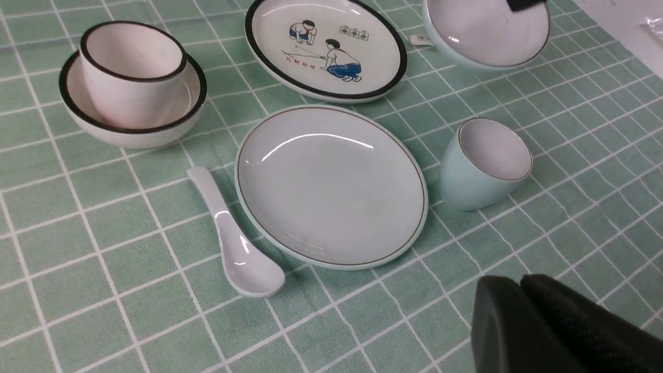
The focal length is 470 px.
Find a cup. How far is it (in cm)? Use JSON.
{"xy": [487, 158], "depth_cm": 46.5}
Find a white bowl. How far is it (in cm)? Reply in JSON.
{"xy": [125, 138], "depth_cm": 36.2}
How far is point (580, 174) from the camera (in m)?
0.55
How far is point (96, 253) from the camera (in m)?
0.35
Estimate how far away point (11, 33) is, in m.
0.45
